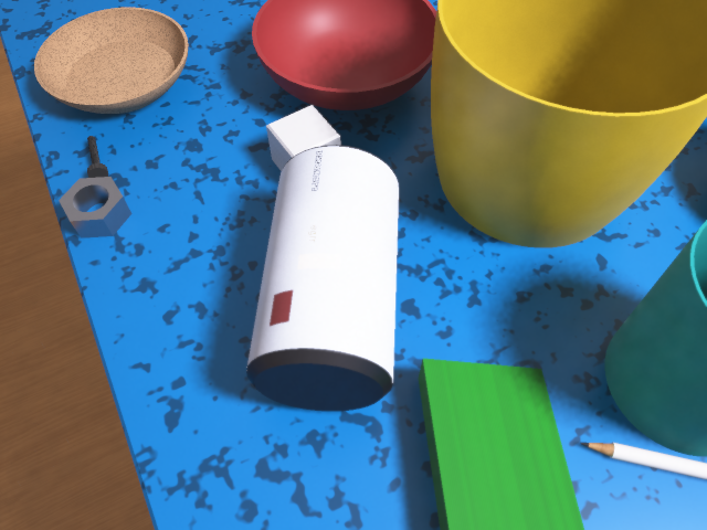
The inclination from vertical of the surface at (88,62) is 90 deg.
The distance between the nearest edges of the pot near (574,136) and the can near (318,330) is 1.2 inches.
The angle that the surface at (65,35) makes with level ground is 65 deg.
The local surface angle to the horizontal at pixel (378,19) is 47 deg.
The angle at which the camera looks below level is 57 deg.
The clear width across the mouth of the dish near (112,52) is 3.9 inches.
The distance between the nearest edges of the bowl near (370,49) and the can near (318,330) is 2.5 inches.
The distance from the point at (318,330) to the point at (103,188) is 7.4 inches.
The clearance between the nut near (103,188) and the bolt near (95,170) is 0.4 inches.
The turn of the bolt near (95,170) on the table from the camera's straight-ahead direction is 20 deg.
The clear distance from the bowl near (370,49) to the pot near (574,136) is 0.8 inches.
